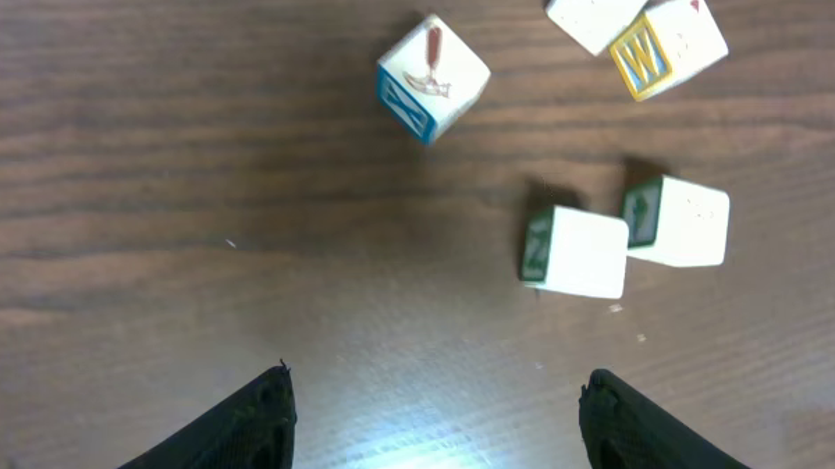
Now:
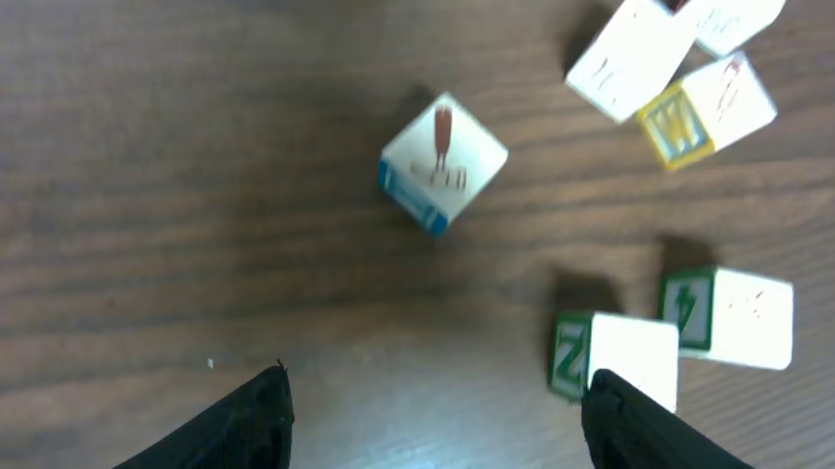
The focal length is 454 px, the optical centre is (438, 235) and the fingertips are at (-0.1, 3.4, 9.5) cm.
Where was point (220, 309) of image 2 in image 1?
[238, 199]
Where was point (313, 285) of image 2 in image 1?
[319, 183]
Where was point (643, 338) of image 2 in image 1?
[599, 234]
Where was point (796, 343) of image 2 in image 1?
[729, 246]
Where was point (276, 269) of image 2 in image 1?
[286, 167]
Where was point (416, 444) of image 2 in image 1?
[404, 320]
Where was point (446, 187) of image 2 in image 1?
[436, 97]
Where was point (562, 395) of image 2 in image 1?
[530, 286]
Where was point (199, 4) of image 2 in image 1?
out of view
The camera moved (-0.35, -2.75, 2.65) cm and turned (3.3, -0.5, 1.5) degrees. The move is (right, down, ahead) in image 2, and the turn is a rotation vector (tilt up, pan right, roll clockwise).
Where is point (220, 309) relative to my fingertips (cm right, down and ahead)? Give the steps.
Same point in image 1: (238, 199)
Lens distortion: small
Without the rotation = (238, 199) rotated by (-3.3, 0.5, -1.5) degrees = (243, 230)
Shift in y = 230 - 309 = -79 px
Pixels from centre = 230 - 235 = -5 px
Depth = (focal length * move down - pixels from centre * move ahead) / shift = (454 * (-2.75) - (-5) * 2.65) / (-79) = (-1248.5 - (-13.25)) / (-79) = -1235.25 / (-79) = 15.6 cm
Right of the camera = (x - centre x) * depth / focal length = (220 - 438) * 15.6 / 454 = -7.5 cm
Down from the camera = (y - centre y) * depth / focal length = (309 - 235) * 15.6 / 454 = 2.5 cm
Offset = (right, down, depth) - fingertips = (-7.5, 2.5, 15.6) - (-0.1, 3.4, 9.5) = (-7.4, -0.9, 6.1) cm
Would closing now pinch that exact spot? no
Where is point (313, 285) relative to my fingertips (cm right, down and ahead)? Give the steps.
Same point in image 1: (319, 183)
Lens distortion: small
Without the rotation = (319, 183) rotated by (-3.3, 0.5, -1.5) degrees = (323, 212)
Shift in y = 212 - 285 = -73 px
Pixels from centre = 212 - 235 = -23 px
Depth = (focal length * move down - pixels from centre * move ahead) / shift = (454 * (-2.75) - (-23) * 2.65) / (-73) = (-1248.5 - (-60.95)) / (-73) = -1187.55 / (-73) = 16.3 cm
Right of the camera = (x - centre x) * depth / focal length = (313 - 438) * 16.3 / 454 = -4.5 cm
Down from the camera = (y - centre y) * depth / focal length = (285 - 235) * 16.3 / 454 = 1.8 cm
Offset = (right, down, depth) - fingertips = (-4.5, 1.8, 16.3) - (-0.1, 3.4, 9.5) = (-4.4, -1.6, 6.8) cm
Would closing now pinch that exact spot? no
